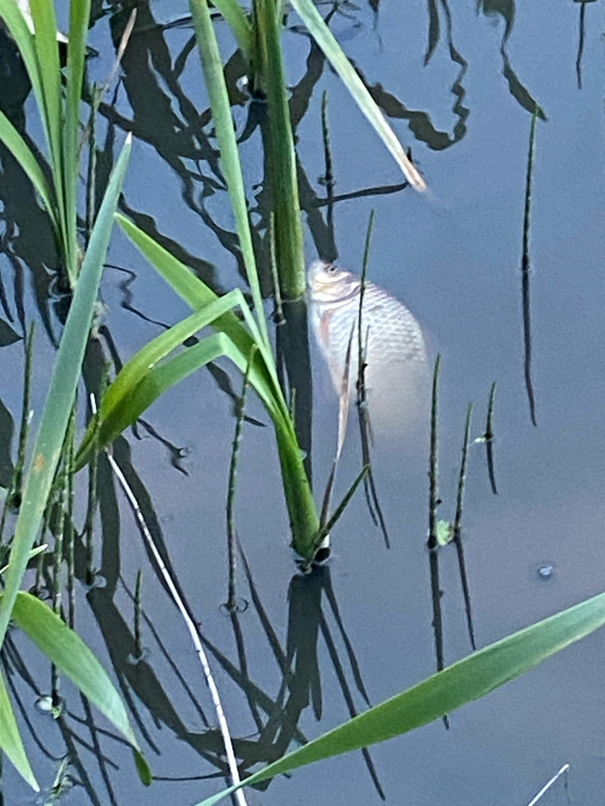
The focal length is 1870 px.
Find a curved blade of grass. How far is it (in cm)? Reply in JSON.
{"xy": [256, 380], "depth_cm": 149.8}
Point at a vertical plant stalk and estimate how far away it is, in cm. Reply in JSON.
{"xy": [184, 617], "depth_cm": 159.9}
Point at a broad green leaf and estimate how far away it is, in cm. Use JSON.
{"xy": [206, 298], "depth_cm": 151.0}
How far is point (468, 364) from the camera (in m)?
1.826
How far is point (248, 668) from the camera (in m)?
1.618
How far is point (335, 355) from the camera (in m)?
1.858
